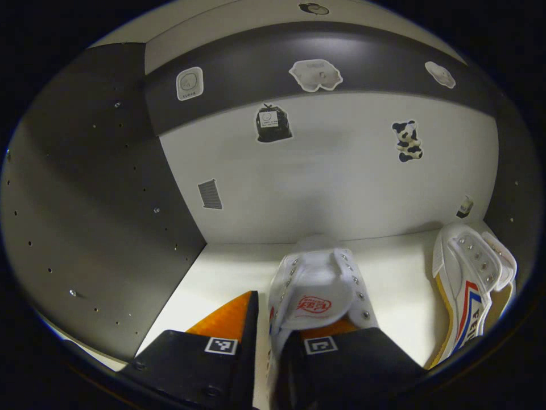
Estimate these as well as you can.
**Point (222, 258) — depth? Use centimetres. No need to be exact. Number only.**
25

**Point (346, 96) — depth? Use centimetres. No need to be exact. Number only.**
13

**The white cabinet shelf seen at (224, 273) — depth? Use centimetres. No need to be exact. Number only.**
23

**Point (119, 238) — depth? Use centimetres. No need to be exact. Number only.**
13

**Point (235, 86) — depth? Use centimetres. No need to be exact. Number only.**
14

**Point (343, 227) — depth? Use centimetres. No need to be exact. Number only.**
22

